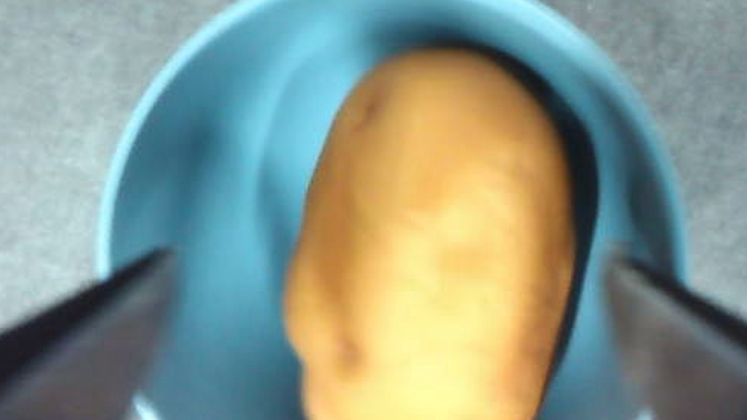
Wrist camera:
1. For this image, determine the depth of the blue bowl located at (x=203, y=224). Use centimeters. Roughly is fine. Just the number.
18
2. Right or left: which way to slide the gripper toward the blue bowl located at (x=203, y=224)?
left
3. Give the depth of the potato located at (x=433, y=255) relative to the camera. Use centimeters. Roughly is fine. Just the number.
13
